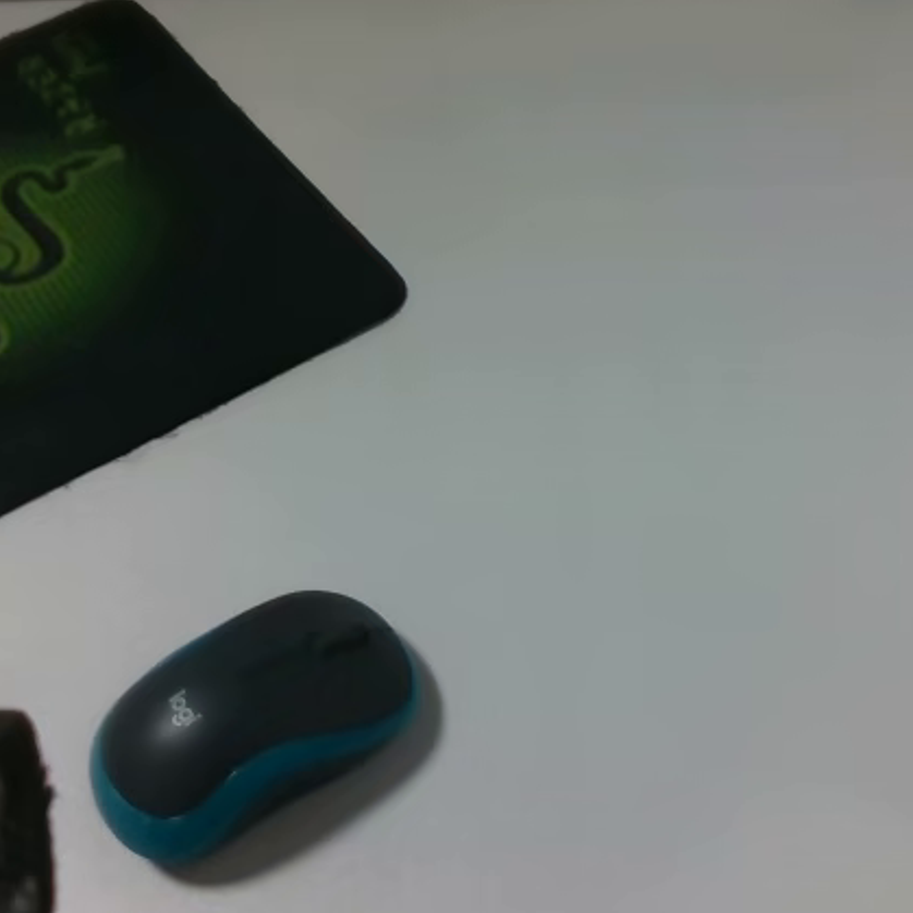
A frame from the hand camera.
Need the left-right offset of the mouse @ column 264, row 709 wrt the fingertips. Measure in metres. Left: 0.07 metres.
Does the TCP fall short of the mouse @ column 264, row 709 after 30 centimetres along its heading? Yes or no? No.
